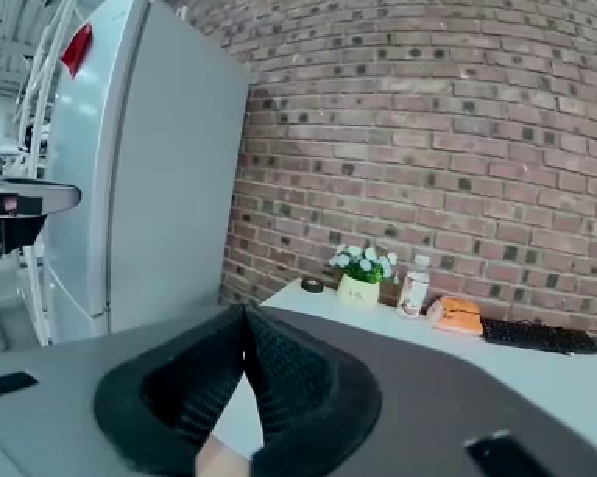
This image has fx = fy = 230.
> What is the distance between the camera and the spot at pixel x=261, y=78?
The camera is 819mm from the spot at pixel x=261, y=78.
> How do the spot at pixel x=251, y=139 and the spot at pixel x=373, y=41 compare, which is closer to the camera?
The spot at pixel x=373, y=41 is closest.
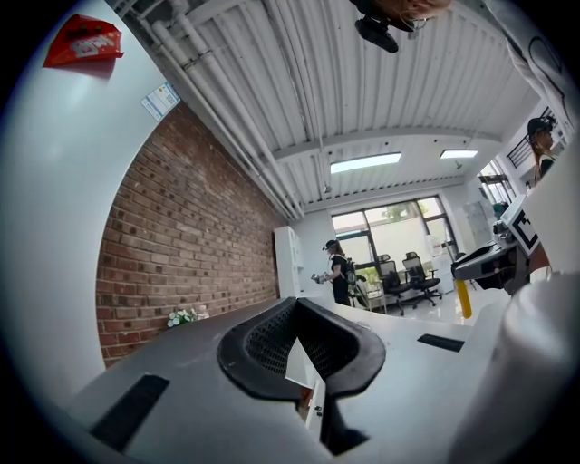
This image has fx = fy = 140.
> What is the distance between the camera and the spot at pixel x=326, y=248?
The camera is 2270mm from the spot at pixel x=326, y=248.
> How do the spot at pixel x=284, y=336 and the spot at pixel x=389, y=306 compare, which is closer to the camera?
The spot at pixel x=284, y=336 is closest.
